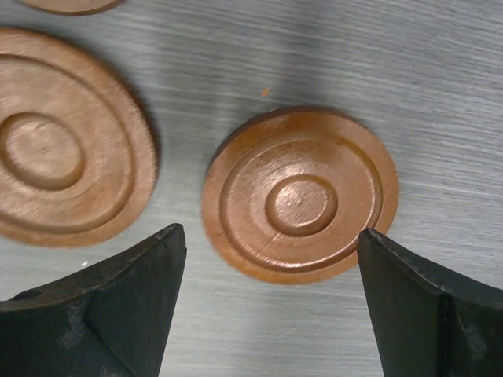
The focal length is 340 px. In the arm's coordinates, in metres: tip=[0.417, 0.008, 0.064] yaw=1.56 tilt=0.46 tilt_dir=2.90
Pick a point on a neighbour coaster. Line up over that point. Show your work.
Neighbour coaster: at (38, 133)
Going straight down, the gripper lands at: (263, 195)
Gap right in the picture ~ -0.108 m
Gap up in the picture ~ 0.037 m
Picture right, in the arm's axes = (cos(yaw), sin(yaw)) = (cos(1.56), sin(1.56)) = (0.011, 1.000)
Picture up, in the arm's axes = (-sin(yaw), cos(yaw)) = (-1.000, 0.011)
Move = gap right * picture right + gap up * picture up = -0.108 * (0.011, 1.000) + 0.037 * (-1.000, 0.011) = (-0.038, -0.108) m
New position = tip + move = (0.417, 0.008) + (-0.038, -0.108) = (0.379, -0.100) m
Distance to move = sqrt((-0.038)**2 + (-0.108)**2) = 0.114 m
Already lined up (within 0.02 m)? 0.114 >= 0.02, so no
